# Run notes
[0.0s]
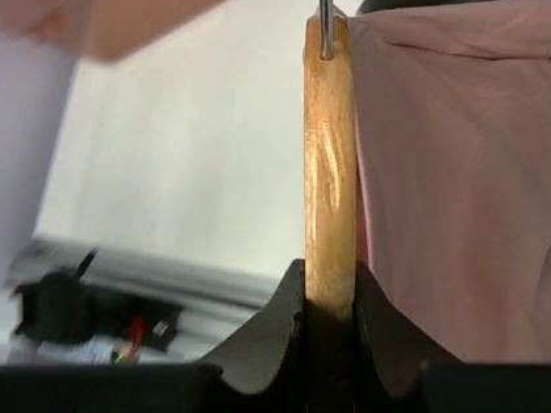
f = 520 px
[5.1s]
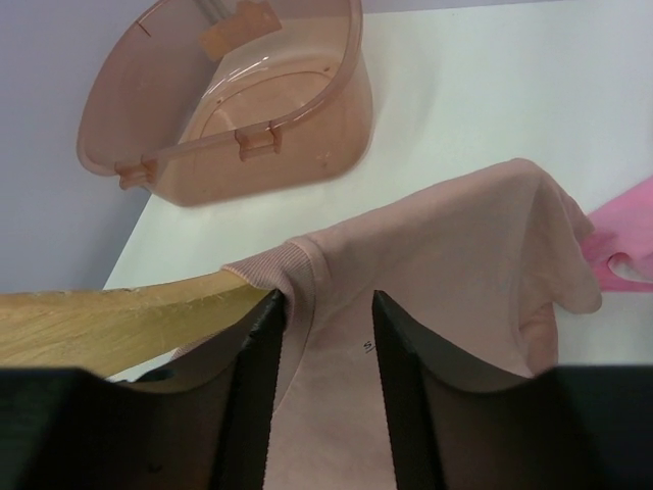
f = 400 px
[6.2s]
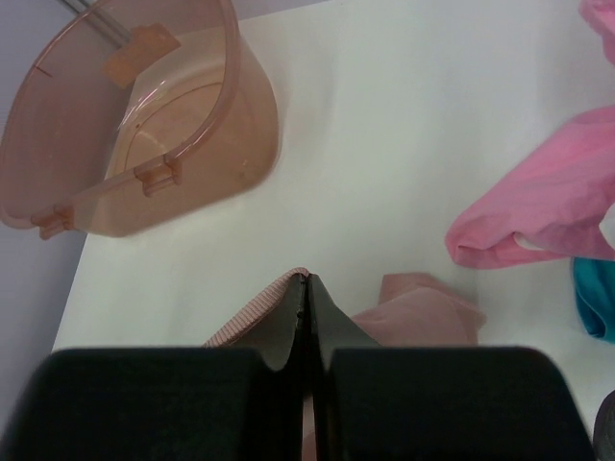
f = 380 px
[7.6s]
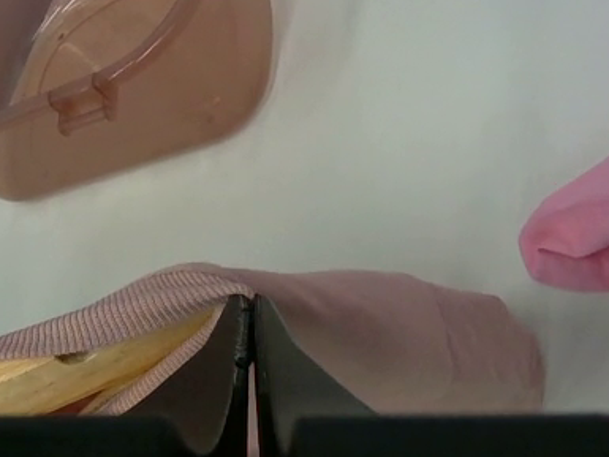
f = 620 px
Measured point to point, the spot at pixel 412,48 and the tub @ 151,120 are 22.1 centimeters apart.
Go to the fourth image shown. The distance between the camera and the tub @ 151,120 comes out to 49.0 centimeters.
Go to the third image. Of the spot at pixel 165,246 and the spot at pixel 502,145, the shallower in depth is the spot at pixel 502,145.
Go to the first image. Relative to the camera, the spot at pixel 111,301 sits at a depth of 66.4 centimeters.
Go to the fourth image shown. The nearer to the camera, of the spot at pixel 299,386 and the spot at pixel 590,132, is the spot at pixel 299,386.
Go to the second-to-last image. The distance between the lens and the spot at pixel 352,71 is 52.2 centimeters.
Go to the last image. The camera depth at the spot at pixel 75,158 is 54.9 centimeters.
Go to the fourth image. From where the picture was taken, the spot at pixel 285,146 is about 53.5 centimeters away.
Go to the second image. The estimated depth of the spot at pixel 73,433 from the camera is 3.7 centimeters.
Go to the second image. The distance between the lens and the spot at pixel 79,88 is 58.5 centimeters.
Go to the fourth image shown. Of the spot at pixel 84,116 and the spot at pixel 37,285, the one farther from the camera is the spot at pixel 37,285.
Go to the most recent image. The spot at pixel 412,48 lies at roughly 51.4 centimeters from the camera.
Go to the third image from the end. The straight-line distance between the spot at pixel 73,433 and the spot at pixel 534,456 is 4.4 centimeters.
